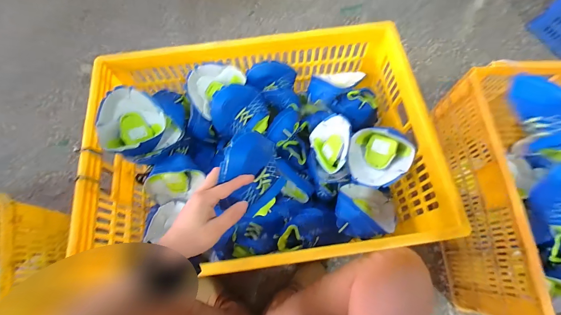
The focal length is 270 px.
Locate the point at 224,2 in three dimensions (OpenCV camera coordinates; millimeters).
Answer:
(-247, -690, 1219)

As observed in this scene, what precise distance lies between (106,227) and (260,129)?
393mm

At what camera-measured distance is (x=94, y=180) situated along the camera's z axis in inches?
20.45

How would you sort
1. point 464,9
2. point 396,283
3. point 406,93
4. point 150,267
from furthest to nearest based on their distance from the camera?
point 464,9, point 406,93, point 396,283, point 150,267

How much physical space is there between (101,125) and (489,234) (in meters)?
0.898

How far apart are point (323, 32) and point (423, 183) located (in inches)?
15.64

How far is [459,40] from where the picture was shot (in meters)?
1.105

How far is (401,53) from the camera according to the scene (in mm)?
571

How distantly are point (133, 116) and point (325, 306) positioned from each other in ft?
1.856

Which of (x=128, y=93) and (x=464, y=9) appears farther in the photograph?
(x=464, y=9)

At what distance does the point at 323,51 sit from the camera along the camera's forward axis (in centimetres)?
66.0

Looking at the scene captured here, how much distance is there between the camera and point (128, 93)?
0.583 m

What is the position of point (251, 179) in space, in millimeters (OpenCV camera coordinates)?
(-41, 31, 383)

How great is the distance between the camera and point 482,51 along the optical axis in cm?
111.3

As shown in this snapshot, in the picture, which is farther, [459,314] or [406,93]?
[459,314]

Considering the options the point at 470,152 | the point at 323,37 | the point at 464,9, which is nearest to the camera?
the point at 323,37

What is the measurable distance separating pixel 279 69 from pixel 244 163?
370mm

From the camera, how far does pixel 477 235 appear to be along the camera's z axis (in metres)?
0.684

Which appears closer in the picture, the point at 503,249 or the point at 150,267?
the point at 150,267

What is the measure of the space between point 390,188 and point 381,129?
6.75 inches

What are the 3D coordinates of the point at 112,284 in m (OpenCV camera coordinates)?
(-0.188, 0.142, 0.308)

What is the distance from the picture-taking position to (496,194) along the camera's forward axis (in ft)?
2.072

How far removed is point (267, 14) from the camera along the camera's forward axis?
3.944ft
